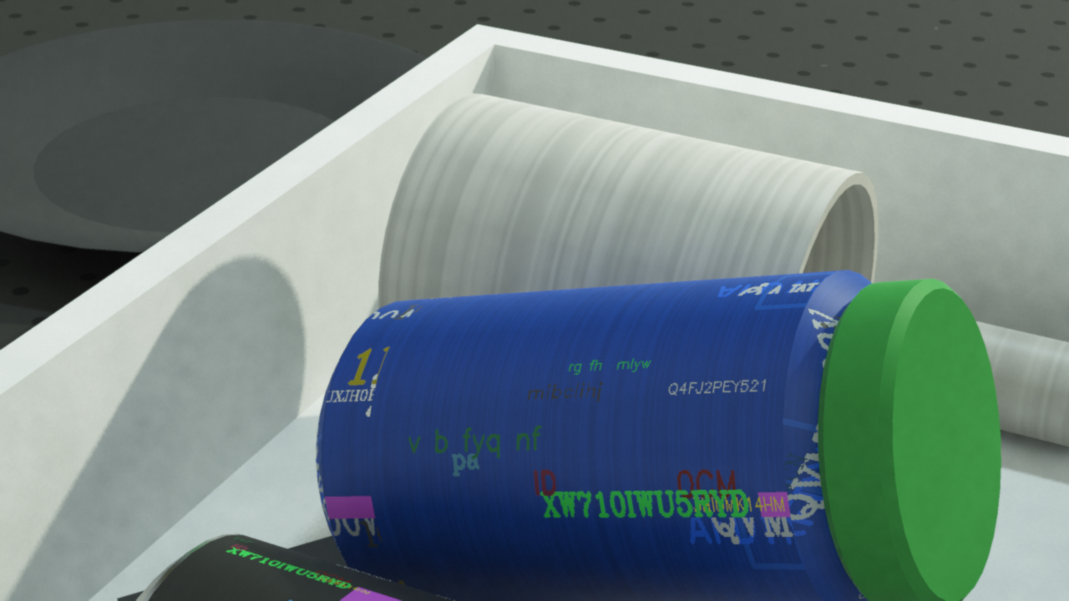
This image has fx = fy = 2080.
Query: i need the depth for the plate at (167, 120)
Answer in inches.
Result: The plate at (167, 120) sits about 30.8 in away.
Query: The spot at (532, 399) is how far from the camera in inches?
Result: 16.7 in.
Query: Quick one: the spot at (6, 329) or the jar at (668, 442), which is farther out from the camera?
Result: The spot at (6, 329), it's more distant.
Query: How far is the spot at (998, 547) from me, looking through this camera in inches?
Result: 21.5 in, roughly.
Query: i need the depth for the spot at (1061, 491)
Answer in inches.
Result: Close to 22.5 in.
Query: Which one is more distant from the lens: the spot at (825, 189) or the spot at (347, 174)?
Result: It would be the spot at (347, 174).
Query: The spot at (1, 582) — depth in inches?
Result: 19.0 in.
